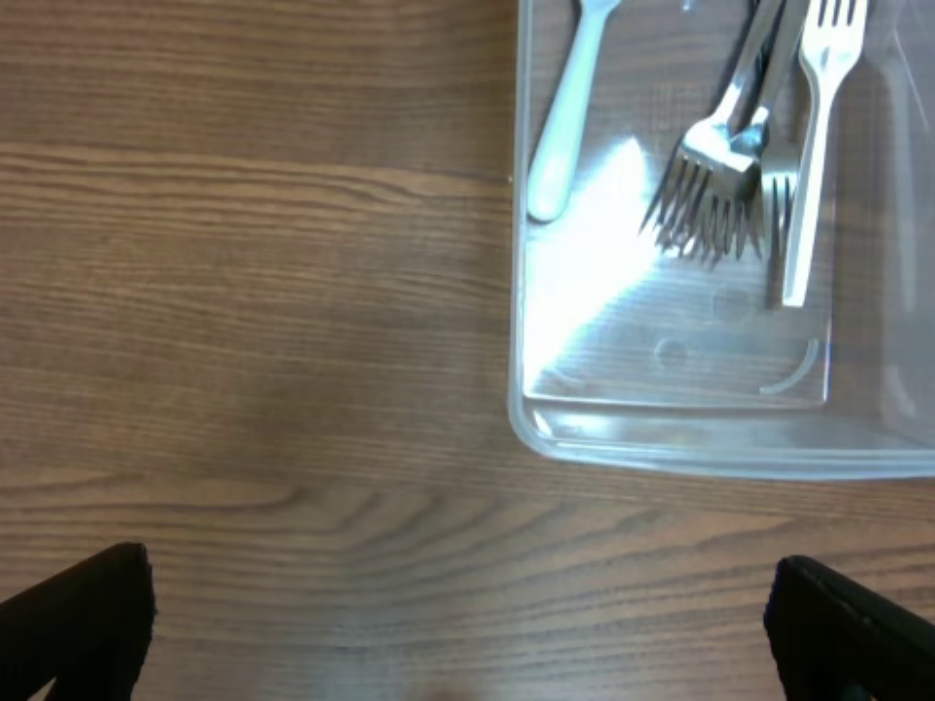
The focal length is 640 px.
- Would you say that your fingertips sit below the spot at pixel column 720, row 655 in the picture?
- no
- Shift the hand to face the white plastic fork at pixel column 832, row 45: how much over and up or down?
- 7 inches right and 3 inches up
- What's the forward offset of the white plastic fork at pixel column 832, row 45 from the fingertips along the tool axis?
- 11 inches
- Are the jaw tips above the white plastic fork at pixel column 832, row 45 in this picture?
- no
